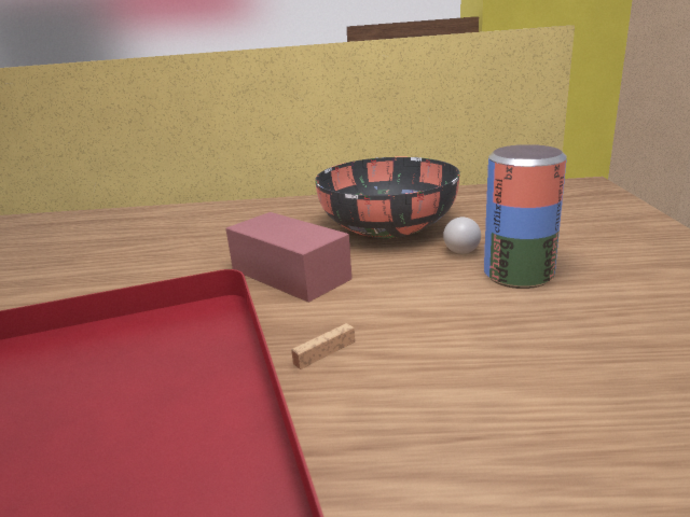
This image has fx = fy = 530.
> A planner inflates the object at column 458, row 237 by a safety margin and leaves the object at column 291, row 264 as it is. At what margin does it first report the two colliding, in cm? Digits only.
11.1
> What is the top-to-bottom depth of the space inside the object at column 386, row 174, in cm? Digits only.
6.4
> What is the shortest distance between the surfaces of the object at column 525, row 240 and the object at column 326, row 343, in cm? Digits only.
15.9
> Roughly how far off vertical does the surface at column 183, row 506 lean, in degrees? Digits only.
90
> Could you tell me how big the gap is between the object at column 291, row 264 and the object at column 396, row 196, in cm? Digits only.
4.5
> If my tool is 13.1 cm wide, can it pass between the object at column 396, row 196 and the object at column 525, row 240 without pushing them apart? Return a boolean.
false
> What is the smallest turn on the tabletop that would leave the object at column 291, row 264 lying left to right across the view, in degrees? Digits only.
44
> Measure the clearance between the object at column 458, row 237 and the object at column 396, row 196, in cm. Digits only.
1.7
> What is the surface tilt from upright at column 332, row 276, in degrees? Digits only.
0
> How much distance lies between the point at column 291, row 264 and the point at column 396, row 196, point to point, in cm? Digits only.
13.7
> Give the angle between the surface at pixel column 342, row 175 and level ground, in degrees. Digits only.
84
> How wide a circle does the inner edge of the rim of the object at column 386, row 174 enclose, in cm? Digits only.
16.8
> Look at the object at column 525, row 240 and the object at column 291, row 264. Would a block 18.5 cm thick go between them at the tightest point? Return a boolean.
false
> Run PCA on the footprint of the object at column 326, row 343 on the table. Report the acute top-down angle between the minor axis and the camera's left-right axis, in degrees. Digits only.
53
